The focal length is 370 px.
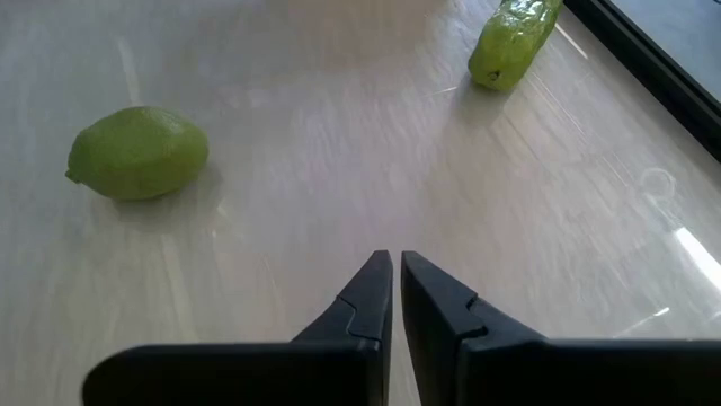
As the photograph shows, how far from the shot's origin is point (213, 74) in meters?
0.24

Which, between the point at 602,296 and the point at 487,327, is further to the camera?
the point at 602,296

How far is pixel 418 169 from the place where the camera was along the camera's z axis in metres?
0.23

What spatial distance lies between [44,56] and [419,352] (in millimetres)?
294

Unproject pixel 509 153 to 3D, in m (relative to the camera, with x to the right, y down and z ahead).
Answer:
(0.096, -0.033, 0.244)

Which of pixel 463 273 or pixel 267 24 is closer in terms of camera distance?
pixel 463 273

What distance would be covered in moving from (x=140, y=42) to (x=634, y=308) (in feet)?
1.16

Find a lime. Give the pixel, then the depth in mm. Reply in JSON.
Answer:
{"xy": [139, 151], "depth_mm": 169}

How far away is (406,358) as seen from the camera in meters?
0.18

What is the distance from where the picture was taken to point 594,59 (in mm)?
304

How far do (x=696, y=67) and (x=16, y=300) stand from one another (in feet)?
1.63

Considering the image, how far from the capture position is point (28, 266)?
17.3cm

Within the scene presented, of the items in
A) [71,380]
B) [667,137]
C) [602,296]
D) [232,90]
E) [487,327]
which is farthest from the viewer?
[667,137]

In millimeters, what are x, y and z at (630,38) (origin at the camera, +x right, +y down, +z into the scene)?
(214, -134, 294)

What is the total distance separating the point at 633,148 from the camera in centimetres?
26.2

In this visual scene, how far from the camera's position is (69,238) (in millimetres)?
182

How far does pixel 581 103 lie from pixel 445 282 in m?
0.26

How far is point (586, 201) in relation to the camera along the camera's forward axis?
0.769 feet
